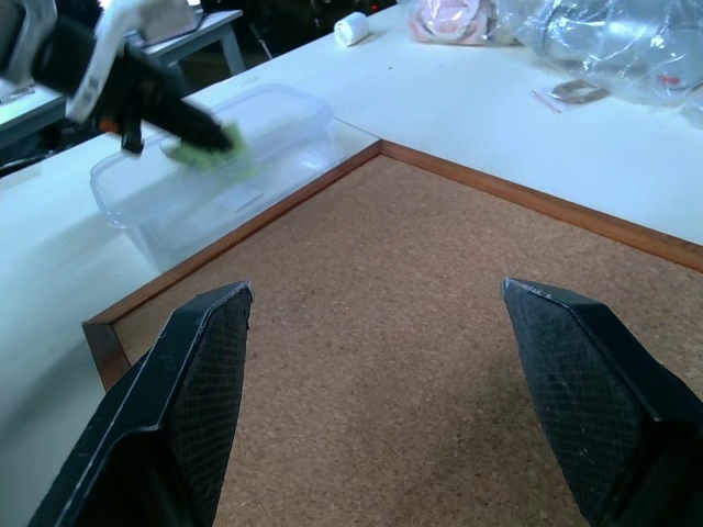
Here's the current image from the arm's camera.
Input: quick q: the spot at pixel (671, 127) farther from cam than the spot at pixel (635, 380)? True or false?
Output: True
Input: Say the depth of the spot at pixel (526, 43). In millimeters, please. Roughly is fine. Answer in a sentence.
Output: The depth is 501mm.
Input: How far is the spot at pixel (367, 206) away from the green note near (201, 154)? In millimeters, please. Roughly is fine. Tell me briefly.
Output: 146mm
